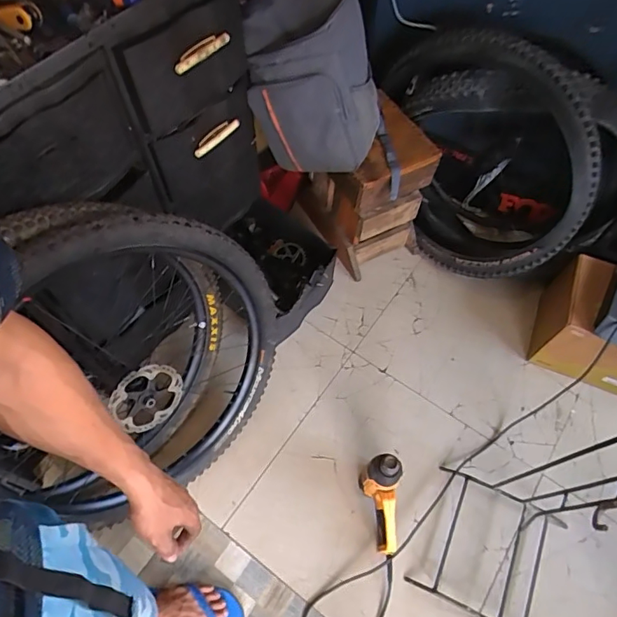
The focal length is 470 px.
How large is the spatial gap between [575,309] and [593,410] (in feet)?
1.047

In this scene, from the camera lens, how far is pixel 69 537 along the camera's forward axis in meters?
0.457

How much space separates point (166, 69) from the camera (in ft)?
2.852

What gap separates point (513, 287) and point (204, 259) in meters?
0.994

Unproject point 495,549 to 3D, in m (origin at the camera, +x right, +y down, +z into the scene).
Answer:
(0.447, 0.578, 1.137)

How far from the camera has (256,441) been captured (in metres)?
1.258

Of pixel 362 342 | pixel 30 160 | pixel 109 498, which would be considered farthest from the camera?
pixel 362 342

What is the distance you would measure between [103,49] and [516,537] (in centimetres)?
133.5

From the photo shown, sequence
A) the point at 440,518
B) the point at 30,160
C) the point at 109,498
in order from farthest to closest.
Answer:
the point at 440,518 > the point at 109,498 > the point at 30,160

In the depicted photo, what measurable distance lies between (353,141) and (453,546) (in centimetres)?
100.3

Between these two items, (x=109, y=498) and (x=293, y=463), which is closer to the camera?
(x=109, y=498)

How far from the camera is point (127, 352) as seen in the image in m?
1.135

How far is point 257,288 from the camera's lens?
1.062 meters

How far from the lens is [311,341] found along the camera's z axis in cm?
140.2

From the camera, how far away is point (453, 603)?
1067 millimetres

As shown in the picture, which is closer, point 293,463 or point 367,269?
point 293,463

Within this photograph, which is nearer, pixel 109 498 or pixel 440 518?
pixel 109 498

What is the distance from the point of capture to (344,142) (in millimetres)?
1129

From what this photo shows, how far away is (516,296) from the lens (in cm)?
147.1

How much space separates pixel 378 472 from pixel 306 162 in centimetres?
77.6

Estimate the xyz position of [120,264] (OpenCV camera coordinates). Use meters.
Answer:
(-0.412, -0.097, 1.042)

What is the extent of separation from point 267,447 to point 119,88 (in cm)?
89.4

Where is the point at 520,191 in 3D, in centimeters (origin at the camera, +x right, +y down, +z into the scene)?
(65.9, -36.3, 147.6)
